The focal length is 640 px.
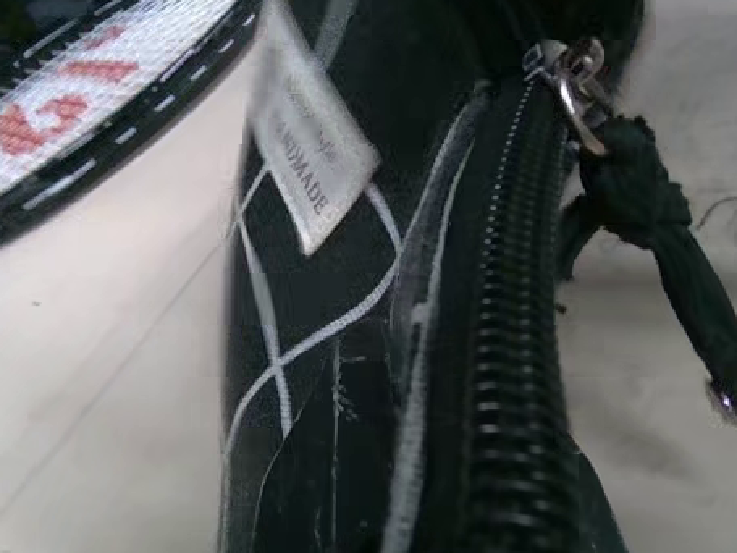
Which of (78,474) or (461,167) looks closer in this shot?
(461,167)

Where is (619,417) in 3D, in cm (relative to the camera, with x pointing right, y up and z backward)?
(5.3, -3.0, -13.4)

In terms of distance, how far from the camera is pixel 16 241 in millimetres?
317

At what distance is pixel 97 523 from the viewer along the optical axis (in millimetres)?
167

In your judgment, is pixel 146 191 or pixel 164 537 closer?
pixel 164 537

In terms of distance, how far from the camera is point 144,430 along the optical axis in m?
0.186

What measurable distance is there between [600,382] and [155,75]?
31.7 centimetres

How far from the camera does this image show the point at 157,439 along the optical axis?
18.2 centimetres

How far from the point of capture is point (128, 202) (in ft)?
0.983

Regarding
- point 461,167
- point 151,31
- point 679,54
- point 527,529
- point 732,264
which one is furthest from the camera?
point 151,31

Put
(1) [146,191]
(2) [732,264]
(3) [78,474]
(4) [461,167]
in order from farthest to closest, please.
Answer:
(1) [146,191] → (3) [78,474] → (2) [732,264] → (4) [461,167]

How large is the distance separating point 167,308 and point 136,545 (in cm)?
9.1

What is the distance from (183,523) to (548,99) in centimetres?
13.3

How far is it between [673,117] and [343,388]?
0.164m

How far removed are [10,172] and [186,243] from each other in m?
0.169

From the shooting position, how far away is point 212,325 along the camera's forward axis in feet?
0.687

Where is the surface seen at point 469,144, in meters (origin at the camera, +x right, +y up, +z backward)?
(0.012, 0.016, -0.079)

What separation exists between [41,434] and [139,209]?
0.120m

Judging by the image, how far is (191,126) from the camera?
330mm

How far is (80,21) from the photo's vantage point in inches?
19.32

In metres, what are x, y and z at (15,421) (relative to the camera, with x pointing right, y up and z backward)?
(-0.122, -0.050, -0.213)

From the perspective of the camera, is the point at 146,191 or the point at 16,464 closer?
the point at 16,464

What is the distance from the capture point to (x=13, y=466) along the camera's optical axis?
7.77 inches
